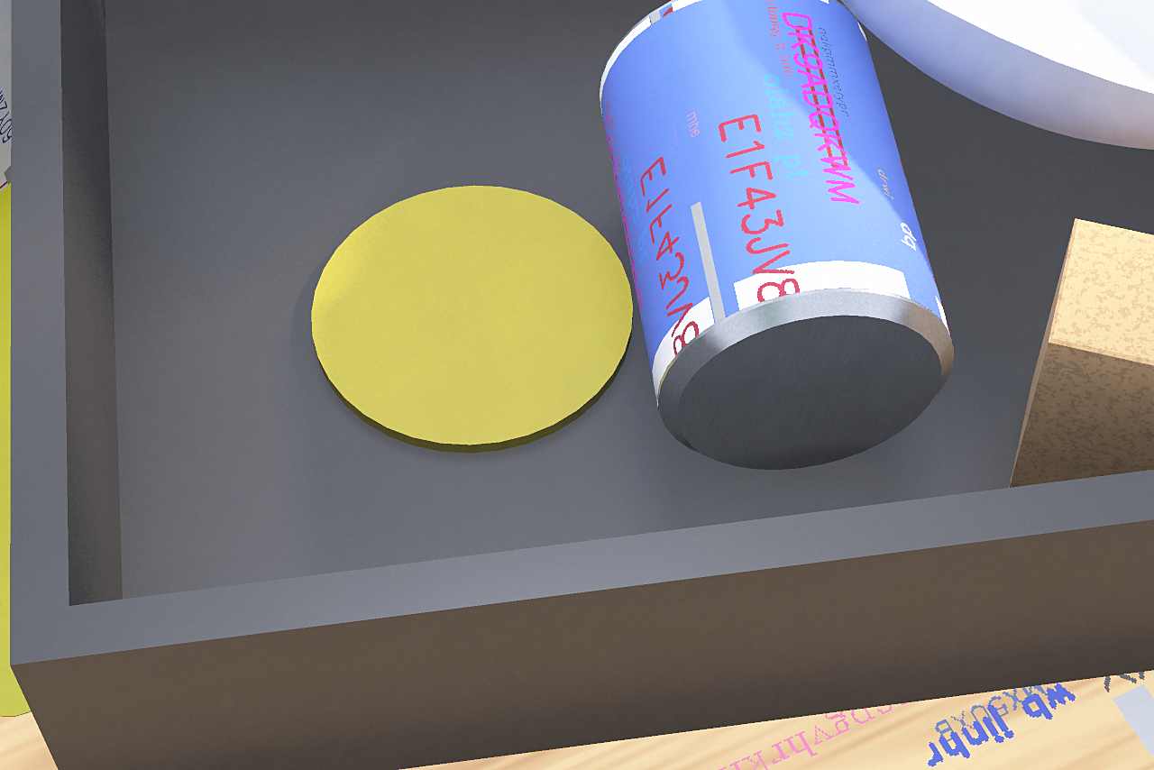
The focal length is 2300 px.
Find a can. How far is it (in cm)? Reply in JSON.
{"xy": [771, 233], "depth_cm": 54.9}
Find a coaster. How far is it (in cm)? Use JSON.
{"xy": [472, 319], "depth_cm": 62.2}
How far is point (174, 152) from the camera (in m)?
0.662
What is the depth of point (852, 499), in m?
0.593
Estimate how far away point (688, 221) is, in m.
0.563
